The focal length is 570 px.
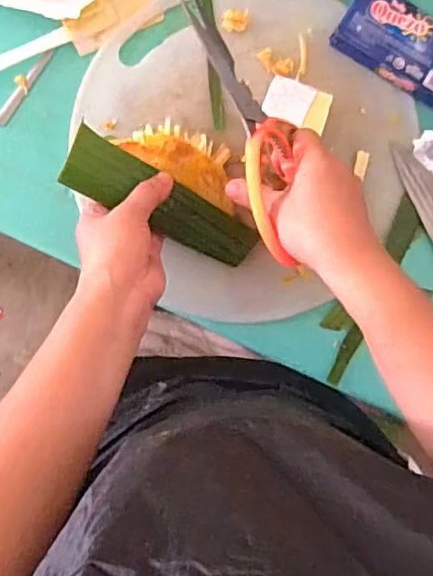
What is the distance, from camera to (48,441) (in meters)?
0.35

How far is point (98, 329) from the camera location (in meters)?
0.38

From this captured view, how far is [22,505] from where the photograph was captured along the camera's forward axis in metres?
0.33

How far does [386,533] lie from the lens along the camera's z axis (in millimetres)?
236

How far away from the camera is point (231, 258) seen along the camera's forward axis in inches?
19.58

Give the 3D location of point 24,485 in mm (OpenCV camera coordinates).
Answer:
(-109, 110, 332)

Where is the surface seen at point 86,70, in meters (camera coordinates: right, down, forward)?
(-0.119, -0.199, 0.488)

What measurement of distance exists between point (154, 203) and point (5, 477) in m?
0.21

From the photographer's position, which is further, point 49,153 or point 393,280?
point 49,153

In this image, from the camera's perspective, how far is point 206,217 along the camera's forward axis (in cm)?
47.9

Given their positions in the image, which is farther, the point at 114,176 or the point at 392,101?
the point at 392,101

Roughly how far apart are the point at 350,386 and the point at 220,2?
0.36 metres

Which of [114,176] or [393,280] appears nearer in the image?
[393,280]

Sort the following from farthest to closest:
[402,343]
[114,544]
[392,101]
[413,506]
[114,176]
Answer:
[392,101] → [114,176] → [402,343] → [413,506] → [114,544]

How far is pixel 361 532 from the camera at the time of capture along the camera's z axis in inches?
9.20

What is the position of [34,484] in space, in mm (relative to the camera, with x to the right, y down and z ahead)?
(-105, 111, 336)

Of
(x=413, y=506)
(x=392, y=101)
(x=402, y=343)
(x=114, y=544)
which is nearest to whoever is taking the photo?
(x=114, y=544)

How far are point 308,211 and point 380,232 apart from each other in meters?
0.15

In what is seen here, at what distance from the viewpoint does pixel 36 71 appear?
490 mm

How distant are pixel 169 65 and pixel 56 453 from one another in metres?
0.33

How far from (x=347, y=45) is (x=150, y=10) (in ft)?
0.58

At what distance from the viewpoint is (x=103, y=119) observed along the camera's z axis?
49.5 cm

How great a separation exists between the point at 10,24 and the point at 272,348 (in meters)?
0.38
